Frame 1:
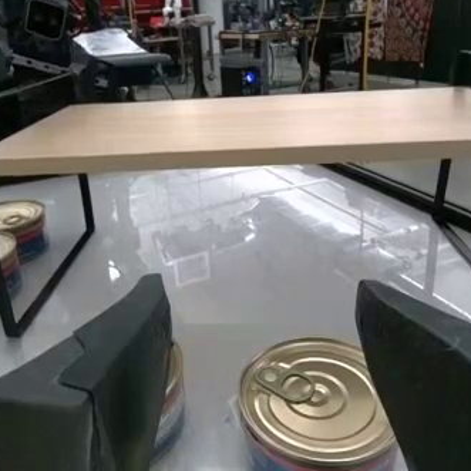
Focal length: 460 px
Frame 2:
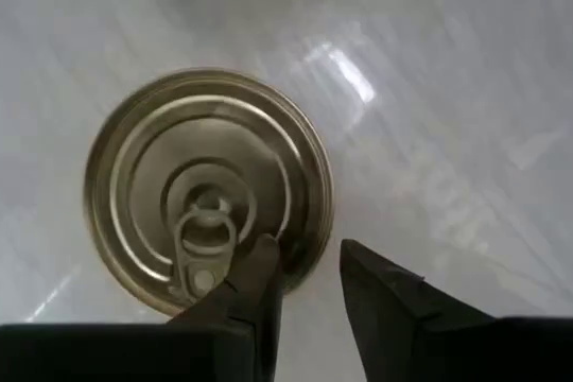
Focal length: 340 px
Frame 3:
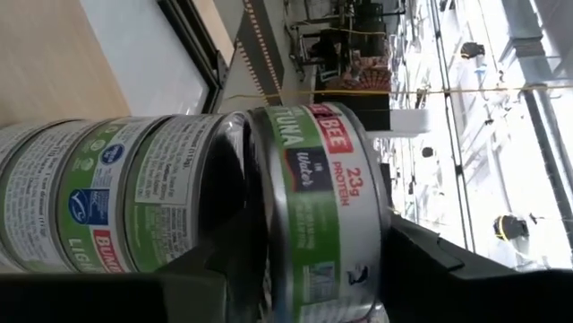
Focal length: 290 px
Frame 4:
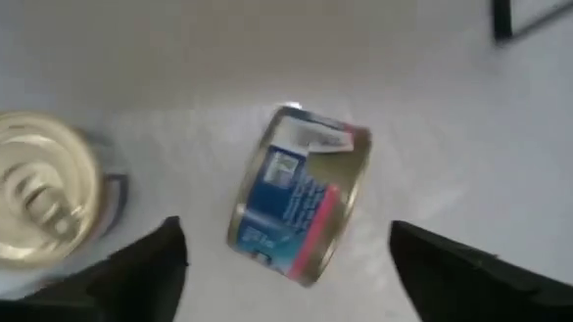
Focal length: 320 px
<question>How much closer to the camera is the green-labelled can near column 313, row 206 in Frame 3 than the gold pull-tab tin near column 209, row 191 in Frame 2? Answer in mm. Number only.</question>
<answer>51</answer>
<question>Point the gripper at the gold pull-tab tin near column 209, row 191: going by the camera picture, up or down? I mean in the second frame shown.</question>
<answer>up</answer>
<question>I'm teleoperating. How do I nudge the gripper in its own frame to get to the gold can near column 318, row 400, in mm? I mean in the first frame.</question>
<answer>37 right, 117 down and 95 forward</answer>
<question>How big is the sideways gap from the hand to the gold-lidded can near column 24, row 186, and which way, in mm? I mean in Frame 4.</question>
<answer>137 left</answer>
